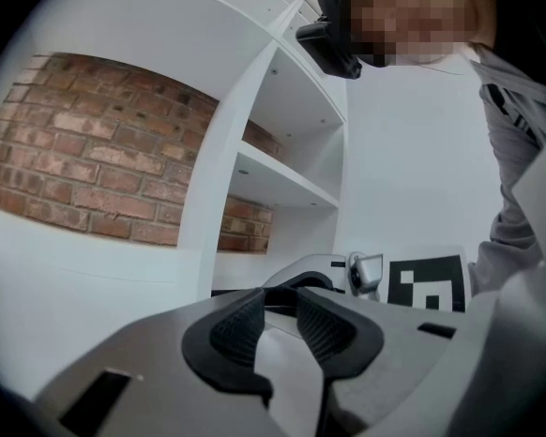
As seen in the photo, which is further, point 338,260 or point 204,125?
point 204,125

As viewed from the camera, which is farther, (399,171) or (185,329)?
(399,171)

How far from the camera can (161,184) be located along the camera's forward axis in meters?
0.42

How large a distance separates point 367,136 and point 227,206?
759 millimetres

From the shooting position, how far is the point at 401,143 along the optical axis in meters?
0.44

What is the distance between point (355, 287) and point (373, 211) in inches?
22.16

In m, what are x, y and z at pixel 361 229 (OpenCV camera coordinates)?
(0.384, 0.046, 0.546)

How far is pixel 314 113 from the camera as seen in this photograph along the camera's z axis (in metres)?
0.40

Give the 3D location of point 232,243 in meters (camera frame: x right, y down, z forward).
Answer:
(-0.167, 0.101, 0.561)

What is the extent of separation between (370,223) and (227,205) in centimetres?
59.6

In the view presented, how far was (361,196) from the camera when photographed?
569mm

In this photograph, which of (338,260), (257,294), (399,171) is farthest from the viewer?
(399,171)

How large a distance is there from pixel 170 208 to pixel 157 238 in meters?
0.11

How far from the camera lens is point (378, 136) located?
1.738 feet

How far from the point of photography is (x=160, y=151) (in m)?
0.41

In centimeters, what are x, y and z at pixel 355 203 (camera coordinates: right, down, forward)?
(37.7, -6.9, 58.8)

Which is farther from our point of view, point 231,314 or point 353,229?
point 353,229

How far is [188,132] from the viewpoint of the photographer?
18.14 inches

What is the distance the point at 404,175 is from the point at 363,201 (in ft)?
0.69

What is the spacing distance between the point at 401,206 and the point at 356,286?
562mm

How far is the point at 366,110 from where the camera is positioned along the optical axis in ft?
1.93

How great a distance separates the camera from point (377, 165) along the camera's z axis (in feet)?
1.73

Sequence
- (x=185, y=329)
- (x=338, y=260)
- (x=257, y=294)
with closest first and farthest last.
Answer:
1. (x=185, y=329)
2. (x=257, y=294)
3. (x=338, y=260)
